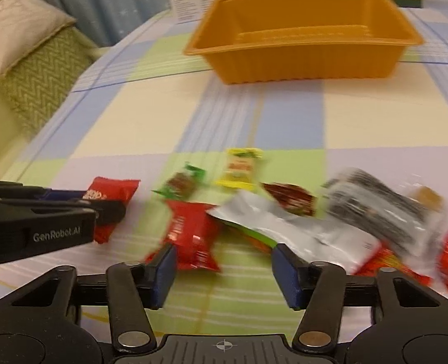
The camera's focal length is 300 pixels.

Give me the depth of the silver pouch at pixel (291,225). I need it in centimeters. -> Approximately 19.4 centimeters.
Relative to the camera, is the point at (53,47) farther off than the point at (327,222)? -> yes
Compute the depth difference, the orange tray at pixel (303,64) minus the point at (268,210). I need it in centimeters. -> The orange tray at pixel (303,64) sits 12.1 centimeters further back.
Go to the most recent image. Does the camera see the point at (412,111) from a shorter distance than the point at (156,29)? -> yes
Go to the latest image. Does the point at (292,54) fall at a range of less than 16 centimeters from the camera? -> no
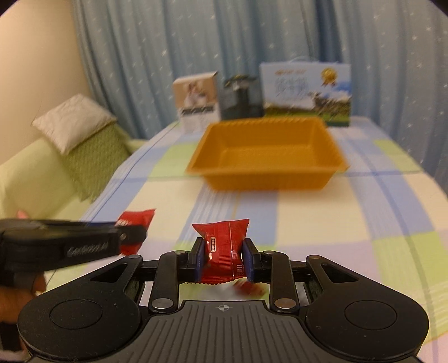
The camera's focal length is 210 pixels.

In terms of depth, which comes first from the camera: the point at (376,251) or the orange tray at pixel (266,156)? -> Closer: the point at (376,251)
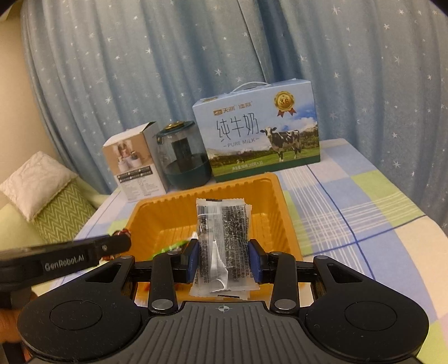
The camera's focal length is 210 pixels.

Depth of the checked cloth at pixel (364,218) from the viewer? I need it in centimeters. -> Roughly 29.8 centimeters.
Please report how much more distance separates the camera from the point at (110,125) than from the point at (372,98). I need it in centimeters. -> The point at (110,125) is farther by 41.9 centimeters.
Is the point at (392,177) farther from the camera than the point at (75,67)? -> no
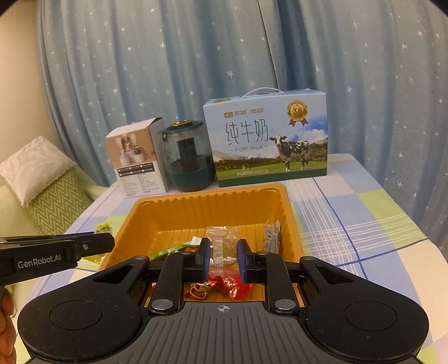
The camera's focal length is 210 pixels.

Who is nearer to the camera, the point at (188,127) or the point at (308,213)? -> Pretty sure it's the point at (308,213).
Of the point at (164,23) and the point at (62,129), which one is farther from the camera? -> It would be the point at (62,129).
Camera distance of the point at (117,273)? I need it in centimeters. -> 7.6 centimeters or so.
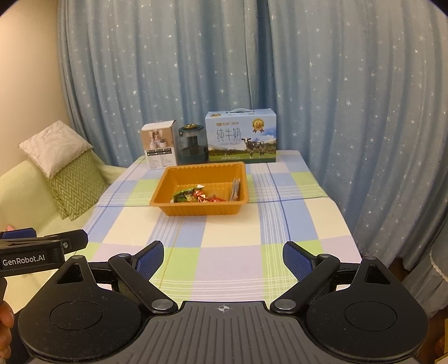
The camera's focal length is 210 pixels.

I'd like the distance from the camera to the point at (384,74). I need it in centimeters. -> 62.7 centimeters from the camera.
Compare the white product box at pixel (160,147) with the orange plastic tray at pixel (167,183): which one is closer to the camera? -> The orange plastic tray is the nearer one.
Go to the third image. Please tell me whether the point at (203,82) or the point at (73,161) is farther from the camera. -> The point at (73,161), I'd say.
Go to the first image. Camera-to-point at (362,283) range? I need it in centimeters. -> Close to 8.3 centimeters.
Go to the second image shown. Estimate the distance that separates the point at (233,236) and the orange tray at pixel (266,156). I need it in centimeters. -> Close to 35.7 centimeters.
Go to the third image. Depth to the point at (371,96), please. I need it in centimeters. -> Approximately 48.5 centimeters.
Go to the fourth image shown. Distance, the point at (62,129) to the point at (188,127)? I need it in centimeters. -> The distance is about 124.8 centimeters.
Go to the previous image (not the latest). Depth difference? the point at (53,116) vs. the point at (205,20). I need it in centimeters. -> Something like 49.2 centimeters.
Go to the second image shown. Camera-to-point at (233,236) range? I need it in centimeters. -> Close to 13.8 centimeters.
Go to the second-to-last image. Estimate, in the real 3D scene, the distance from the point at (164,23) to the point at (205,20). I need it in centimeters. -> Somewhere around 16.4 centimeters.
